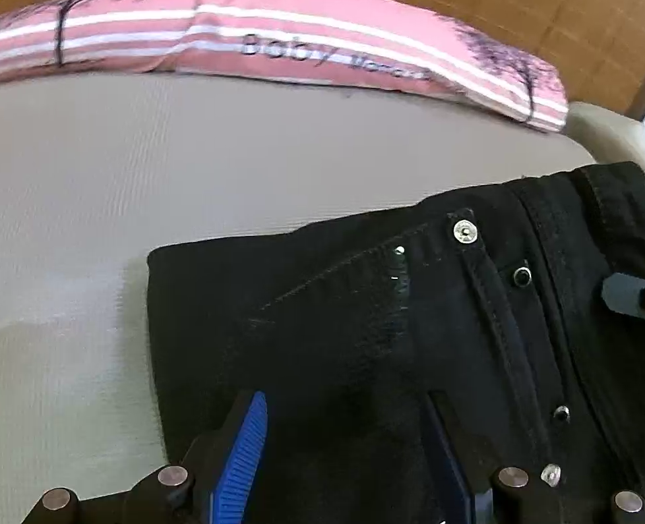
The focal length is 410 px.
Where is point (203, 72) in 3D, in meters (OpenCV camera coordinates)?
(-0.123, -0.196, 0.373)

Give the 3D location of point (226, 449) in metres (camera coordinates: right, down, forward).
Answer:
(-0.023, 0.043, 0.085)

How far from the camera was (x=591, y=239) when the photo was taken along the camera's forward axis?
0.530 feet

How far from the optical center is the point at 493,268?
0.502ft

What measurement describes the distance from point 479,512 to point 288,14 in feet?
1.395

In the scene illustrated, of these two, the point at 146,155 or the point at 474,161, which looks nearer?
the point at 146,155

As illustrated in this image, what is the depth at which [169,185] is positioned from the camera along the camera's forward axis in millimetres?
273

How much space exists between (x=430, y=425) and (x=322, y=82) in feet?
1.298

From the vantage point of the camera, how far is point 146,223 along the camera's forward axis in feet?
0.811

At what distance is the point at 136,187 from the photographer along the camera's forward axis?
0.868 feet

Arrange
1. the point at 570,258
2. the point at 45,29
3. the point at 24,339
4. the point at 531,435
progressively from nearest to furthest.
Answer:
the point at 531,435, the point at 570,258, the point at 24,339, the point at 45,29

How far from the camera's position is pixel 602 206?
0.529 feet

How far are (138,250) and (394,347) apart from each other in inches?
6.64

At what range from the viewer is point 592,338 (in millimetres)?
144

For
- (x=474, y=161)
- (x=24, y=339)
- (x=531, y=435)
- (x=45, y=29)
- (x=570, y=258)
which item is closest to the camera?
(x=531, y=435)

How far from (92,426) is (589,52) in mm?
882

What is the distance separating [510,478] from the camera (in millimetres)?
69

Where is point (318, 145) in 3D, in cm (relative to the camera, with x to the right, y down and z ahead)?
(-0.4, -10.2, 34.6)

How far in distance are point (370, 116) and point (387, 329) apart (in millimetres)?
313

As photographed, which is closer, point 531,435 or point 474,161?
point 531,435

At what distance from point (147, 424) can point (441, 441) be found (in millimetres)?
146

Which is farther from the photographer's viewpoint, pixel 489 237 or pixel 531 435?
pixel 489 237

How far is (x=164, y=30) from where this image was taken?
1.070 ft
